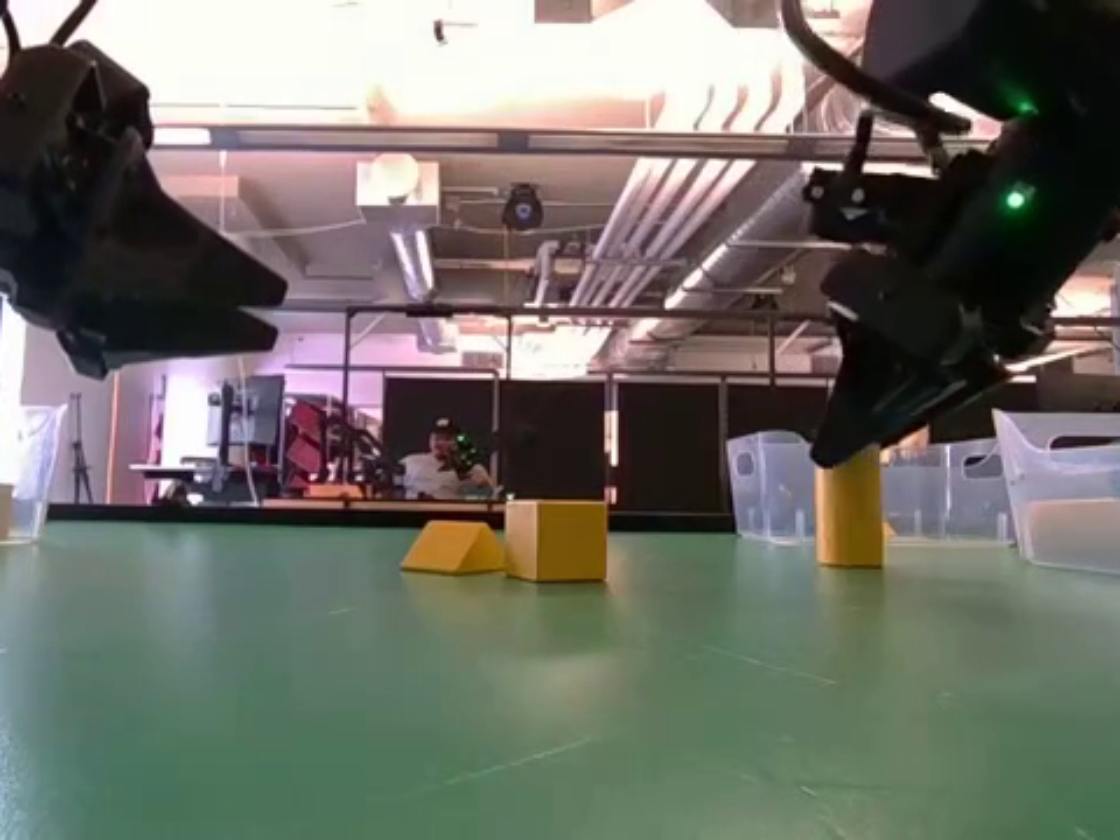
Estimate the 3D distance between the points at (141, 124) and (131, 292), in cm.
10.8
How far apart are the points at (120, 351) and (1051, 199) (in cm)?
38.9
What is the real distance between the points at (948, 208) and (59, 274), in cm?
37.1
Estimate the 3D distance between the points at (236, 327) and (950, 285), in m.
0.291
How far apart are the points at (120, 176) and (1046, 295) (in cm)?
36.5
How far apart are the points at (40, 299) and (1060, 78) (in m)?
0.397
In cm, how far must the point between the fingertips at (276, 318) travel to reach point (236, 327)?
2.8
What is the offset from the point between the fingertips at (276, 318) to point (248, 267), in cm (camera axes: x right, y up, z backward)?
-0.3, 1.6, 3.0
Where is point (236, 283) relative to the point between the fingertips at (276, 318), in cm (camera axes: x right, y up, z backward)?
-0.7, 0.9, 3.4
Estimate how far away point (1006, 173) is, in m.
0.305
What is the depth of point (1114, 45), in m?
0.259
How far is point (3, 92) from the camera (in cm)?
23.0
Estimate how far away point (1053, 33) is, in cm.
25.5
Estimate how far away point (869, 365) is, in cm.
33.5
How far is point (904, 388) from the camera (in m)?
0.321
